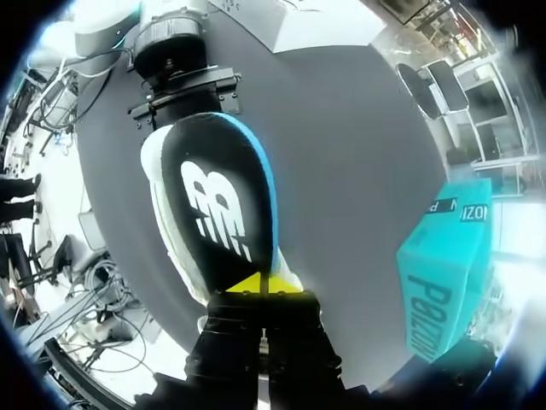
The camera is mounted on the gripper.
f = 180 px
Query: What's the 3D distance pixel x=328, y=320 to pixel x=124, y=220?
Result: roughly 34.4 cm
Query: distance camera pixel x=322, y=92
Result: About 23.5 cm.
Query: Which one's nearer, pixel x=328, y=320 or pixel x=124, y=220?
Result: Pixel x=124, y=220 is the nearer one.
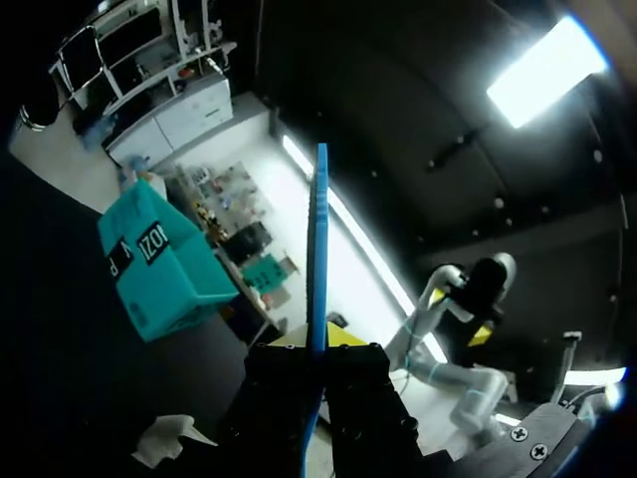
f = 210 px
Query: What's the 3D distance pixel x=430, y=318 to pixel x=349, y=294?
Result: roughly 275.2 cm
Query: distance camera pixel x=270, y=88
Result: About 307.1 cm.
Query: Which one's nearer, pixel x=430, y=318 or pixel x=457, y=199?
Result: Pixel x=430, y=318 is the nearer one.
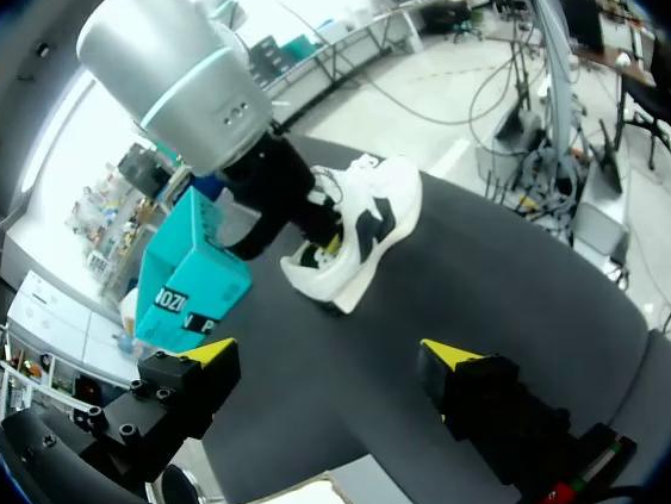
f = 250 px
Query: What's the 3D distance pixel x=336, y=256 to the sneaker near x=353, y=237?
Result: roughly 3.4 cm
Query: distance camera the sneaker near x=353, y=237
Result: About 33.2 cm.
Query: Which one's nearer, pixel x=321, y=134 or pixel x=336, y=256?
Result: Pixel x=336, y=256 is the nearer one.
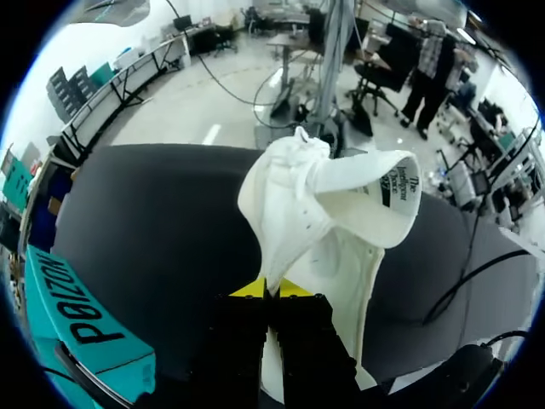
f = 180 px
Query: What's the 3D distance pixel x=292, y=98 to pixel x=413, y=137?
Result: roughly 151.8 cm
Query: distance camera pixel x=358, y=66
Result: About 132.1 cm.
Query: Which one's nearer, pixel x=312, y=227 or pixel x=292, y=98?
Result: Pixel x=312, y=227 is the nearer one.
